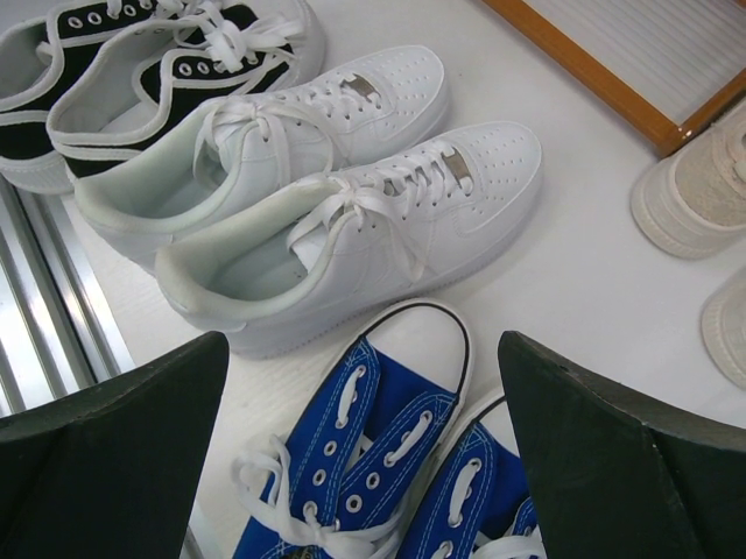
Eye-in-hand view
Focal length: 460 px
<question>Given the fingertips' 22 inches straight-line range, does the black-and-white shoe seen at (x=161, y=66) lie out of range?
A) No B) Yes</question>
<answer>A)</answer>
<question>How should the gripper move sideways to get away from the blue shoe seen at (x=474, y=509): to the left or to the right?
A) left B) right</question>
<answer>A)</answer>
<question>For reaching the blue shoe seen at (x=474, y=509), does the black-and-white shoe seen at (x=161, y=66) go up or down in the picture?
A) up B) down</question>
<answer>B)</answer>
